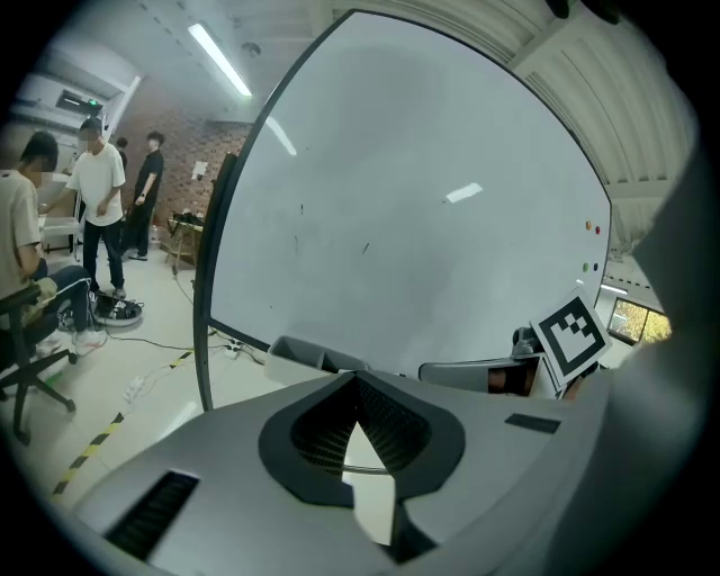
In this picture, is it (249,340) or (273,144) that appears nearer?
(273,144)

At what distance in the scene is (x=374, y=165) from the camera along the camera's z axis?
0.240 m

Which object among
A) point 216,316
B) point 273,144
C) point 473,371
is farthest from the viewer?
point 216,316

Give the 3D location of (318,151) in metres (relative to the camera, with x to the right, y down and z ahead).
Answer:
(-0.065, -0.222, 0.233)

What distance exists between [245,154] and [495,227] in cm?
47.9

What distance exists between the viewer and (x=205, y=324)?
290mm

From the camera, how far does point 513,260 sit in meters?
0.273

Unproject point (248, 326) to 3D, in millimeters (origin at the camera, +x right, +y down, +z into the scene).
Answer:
(-214, 79, 292)

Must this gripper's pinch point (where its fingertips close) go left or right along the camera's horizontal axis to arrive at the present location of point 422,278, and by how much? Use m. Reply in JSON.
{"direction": "right", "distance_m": 0.100}

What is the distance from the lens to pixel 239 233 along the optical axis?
0.257 m

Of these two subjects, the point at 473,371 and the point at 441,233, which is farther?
the point at 441,233

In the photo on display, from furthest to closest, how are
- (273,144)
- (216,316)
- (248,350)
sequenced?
(248,350)
(216,316)
(273,144)

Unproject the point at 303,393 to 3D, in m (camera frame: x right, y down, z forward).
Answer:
(-0.027, 0.052, 0.072)

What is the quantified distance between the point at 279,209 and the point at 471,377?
0.338m

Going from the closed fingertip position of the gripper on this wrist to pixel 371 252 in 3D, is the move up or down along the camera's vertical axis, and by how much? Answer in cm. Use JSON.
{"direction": "up", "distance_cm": 10.7}

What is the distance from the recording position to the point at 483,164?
0.774ft

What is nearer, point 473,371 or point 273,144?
point 473,371

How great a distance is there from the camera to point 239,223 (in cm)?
25.4

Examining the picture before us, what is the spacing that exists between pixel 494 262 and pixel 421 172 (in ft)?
0.702

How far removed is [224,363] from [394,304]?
57.47 inches

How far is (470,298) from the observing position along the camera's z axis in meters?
0.285

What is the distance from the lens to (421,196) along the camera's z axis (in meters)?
0.250

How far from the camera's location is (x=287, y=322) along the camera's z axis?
0.290 metres

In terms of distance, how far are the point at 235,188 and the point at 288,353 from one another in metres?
0.315

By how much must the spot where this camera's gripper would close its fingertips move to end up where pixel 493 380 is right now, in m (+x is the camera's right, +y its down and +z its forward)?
(0.109, 0.029, 0.004)

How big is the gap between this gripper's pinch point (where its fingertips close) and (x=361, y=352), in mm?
205

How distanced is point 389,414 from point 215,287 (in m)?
0.367
